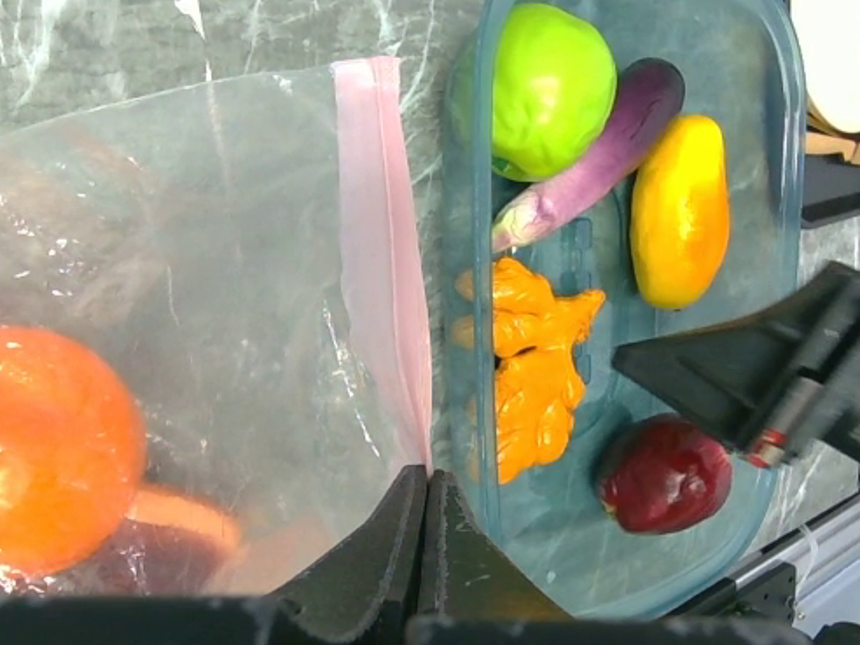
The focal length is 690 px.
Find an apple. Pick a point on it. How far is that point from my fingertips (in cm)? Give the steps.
Where the fingertips would meet: pixel (433, 484), depth ≈ 14.9 cm
Apple: pixel (663, 478), depth ≈ 43.0 cm
Forward = object depth − fingertip depth = 43.0 − 14.9 = 28.1 cm
Right of the fingertips ≈ 13.3 cm
Down from the fingertips ≈ 2.9 cm
Total distance = √(forward² + right² + down²) = √(28.1² + 13.3² + 2.9²) = 31.2 cm
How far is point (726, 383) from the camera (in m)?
0.325
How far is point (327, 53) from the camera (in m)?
0.323
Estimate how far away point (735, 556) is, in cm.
59.4
